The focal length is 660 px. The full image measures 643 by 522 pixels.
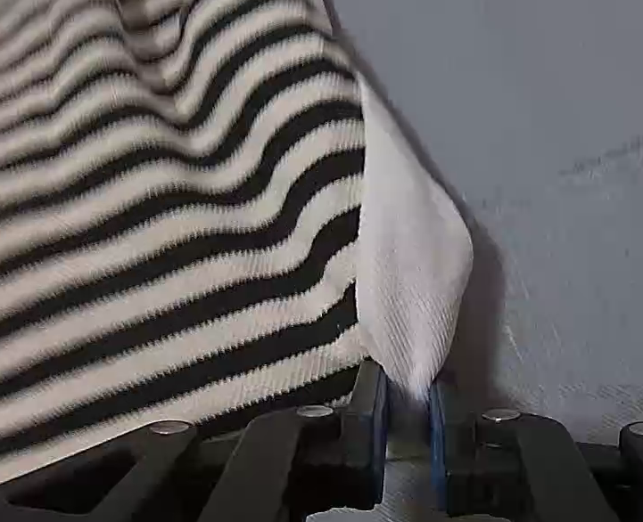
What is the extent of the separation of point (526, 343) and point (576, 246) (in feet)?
0.103

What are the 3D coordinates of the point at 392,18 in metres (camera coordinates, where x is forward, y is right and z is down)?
(0.226, 0.024, -0.086)

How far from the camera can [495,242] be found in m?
0.190

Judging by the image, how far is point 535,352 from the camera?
0.582 feet

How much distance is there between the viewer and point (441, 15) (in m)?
0.219

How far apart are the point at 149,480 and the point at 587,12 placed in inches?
7.76

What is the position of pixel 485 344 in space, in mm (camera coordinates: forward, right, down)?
(183, 46, 24)

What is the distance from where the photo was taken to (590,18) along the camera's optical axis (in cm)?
19.9

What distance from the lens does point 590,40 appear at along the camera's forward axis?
197mm

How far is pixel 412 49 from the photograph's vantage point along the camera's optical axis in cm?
21.9

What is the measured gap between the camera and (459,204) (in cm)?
19.7

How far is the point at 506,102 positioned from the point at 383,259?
0.082m

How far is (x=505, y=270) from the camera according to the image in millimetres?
187

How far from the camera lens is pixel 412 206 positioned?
15.6 cm

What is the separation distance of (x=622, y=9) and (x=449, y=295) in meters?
0.125

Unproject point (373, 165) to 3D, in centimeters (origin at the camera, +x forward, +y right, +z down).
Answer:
(16.1, 1.2, -2.3)
